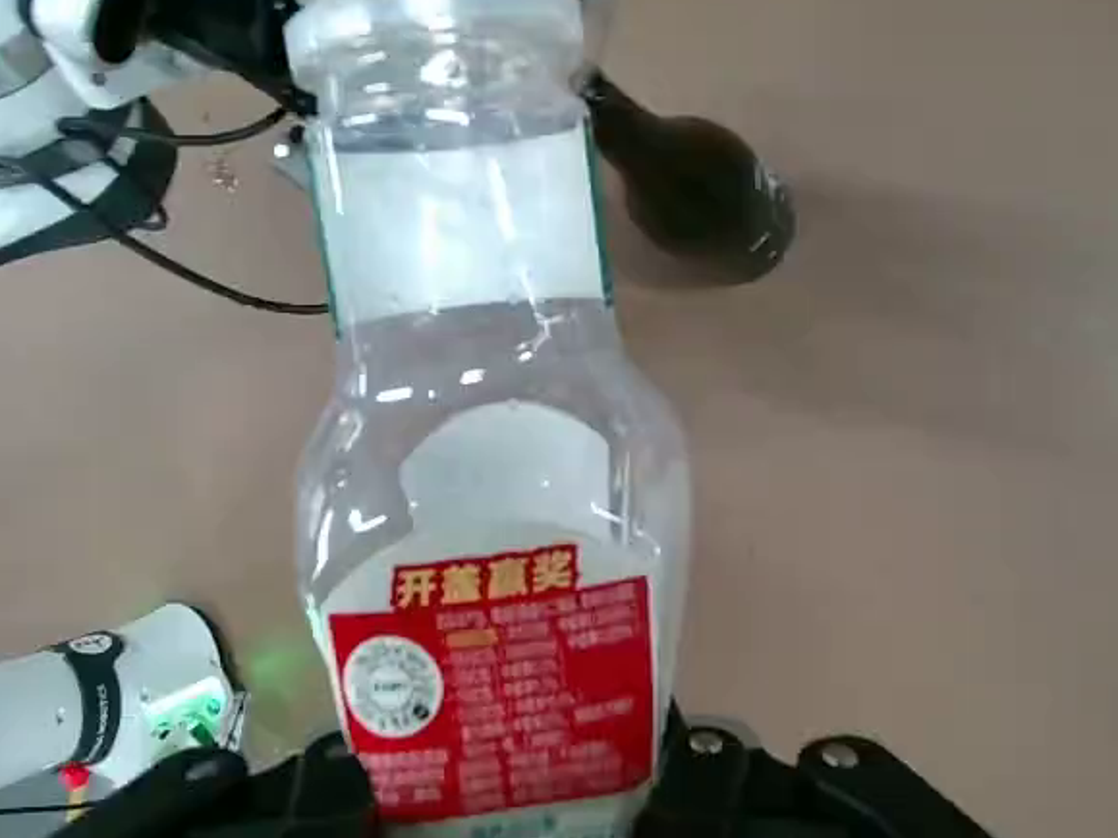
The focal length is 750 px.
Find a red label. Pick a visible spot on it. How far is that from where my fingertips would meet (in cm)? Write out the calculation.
Where the fingertips would meet: at (544, 670), depth ~ 15.6 cm
Red label: at (487, 703), depth ~ 9.2 cm
Ahead = object depth - fingertip depth = 9.2 - 15.6 = -6.4 cm
Right of the fingertips ~ -0.4 cm
Down from the fingertips ~ -1.8 cm
Straight-line distance = sqrt(ahead**2 + right**2 + down**2) = sqrt((-6.4)**2 + (-0.4)**2 + (-1.8)**2) = 6.7 cm
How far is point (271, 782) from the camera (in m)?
0.100
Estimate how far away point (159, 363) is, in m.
0.880
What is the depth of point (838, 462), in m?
0.551
